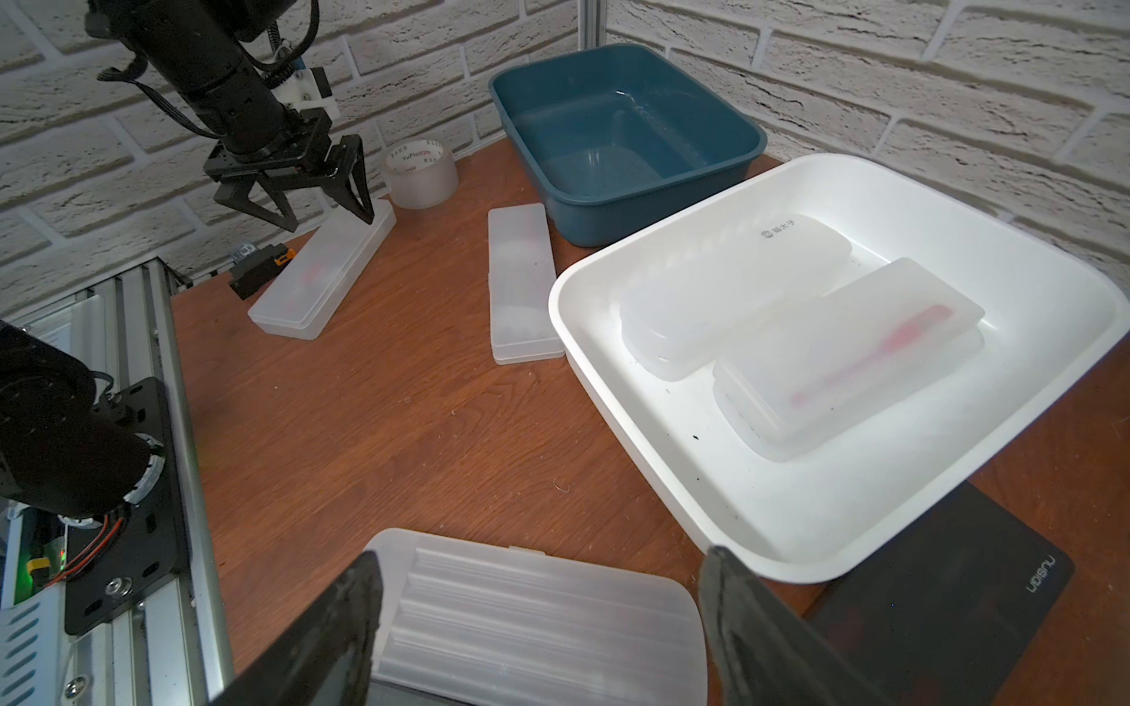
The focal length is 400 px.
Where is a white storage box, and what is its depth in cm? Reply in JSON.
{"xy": [802, 516], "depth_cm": 26.7}
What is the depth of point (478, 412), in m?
0.340
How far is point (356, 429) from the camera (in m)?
0.341
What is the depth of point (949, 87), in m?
0.389
